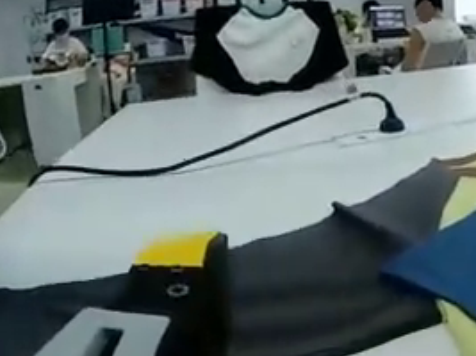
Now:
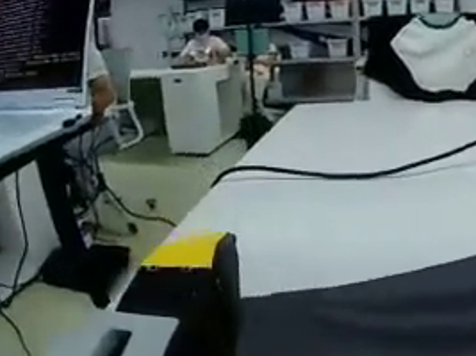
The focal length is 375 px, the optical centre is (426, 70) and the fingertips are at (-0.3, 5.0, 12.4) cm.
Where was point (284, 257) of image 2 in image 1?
[59, 252]
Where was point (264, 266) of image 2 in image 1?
[39, 263]
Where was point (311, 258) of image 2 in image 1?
[78, 252]
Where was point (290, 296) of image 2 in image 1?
[48, 289]
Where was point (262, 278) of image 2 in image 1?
[35, 274]
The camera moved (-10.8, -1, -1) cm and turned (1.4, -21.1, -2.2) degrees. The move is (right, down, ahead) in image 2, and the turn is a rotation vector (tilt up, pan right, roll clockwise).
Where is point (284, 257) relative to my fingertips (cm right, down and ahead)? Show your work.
Match in image 1: (59, 252)
Lens distortion: too large to triangulate
Depth ≈ 26.2 cm
Right of the camera ≈ -11.5 cm
Down from the camera ≈ 15.2 cm
Offset = (right, down, depth) - fingertips = (-11.5, 15.2, 26.2) - (-0.3, 5.0, 12.4) = (-11.2, 10.2, 13.8) cm
If I closed now, would that point be between the fingertips? no
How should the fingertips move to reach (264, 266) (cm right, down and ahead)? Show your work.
Match in image 1: (39, 263)
Lens distortion: too large to triangulate
Depth ≈ 24.5 cm
Right of the camera ≈ -12.7 cm
Down from the camera ≈ 15.4 cm
Offset = (right, down, depth) - fingertips = (-12.7, 15.4, 24.5) - (-0.3, 5.0, 12.4) = (-12.4, 10.4, 12.1) cm
If I closed now, would that point be between the fingertips? no
